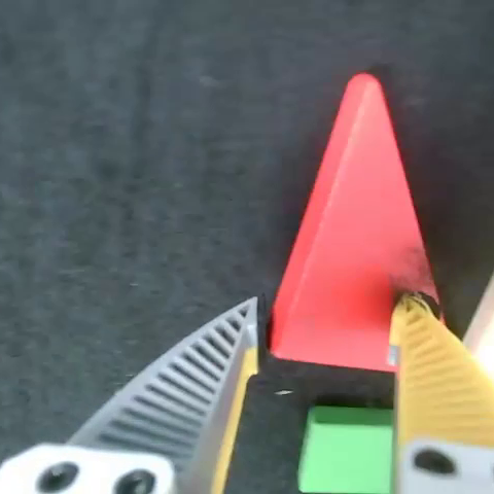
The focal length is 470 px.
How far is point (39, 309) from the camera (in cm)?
13.1
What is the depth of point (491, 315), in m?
0.133
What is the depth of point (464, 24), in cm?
9.9
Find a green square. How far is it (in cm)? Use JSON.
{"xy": [347, 443], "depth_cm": 14.5}
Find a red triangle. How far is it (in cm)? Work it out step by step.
Position in the image: (358, 247)
Edge pixels: (305, 209), (423, 249)
Size in the image = √((423 - 305)² + (249 - 209)²) = 125 px
Actual size ≈ 3.3 cm
Distance = focal length · actual size / size in the image = 470 · 3.3 / 125 = 12.4 cm
